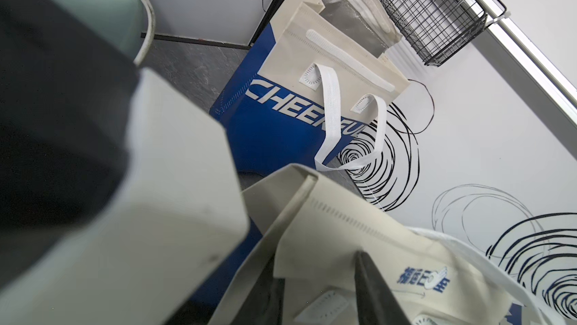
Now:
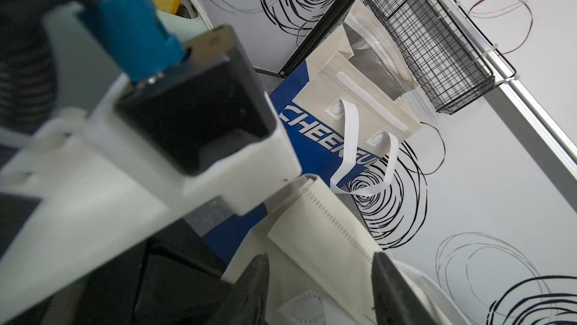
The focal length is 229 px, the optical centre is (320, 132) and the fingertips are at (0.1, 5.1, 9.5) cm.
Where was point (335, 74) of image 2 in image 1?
[305, 33]
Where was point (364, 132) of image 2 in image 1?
[347, 98]
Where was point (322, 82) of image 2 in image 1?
[290, 44]
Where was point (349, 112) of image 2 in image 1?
[327, 78]
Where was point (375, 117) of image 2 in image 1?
[358, 80]
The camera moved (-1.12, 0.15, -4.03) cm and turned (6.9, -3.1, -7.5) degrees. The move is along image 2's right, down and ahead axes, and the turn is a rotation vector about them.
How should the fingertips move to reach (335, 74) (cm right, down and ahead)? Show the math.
In image 1: (305, 33)
Lens distortion: small, but non-square pixels can throw off triangulation
Depth ~ 27.2 cm
Right of the camera ~ 1.8 cm
Down from the camera ~ -6.4 cm
Offset = (right, down, depth) - fingertips = (1.8, -6.4, 27.2) - (0.1, 5.1, 9.5) = (1.7, -11.5, 17.7) cm
Would the fingertips close on that exact spot? no
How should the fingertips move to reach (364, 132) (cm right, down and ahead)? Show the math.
In image 1: (347, 98)
Lens distortion: small
Corrected for the turn = (347, 98) rotated by (-6.9, 3.1, 7.5) degrees = (362, 130)
Parallax in x = 362 - 364 = -2 px, too small to triangulate
Depth ~ 33.5 cm
Right of the camera = (x - centre x) * depth / focal length = (364 - 320) * 33.5 / 229 = 6.4 cm
Down from the camera = (y - centre y) * depth / focal length = (132 - 132) * 33.5 / 229 = 0.0 cm
Offset = (right, down, depth) - fingertips = (6.4, 0.0, 33.5) - (0.1, 5.1, 9.5) = (6.3, -5.1, 24.0) cm
Would the fingertips close on that exact spot? no
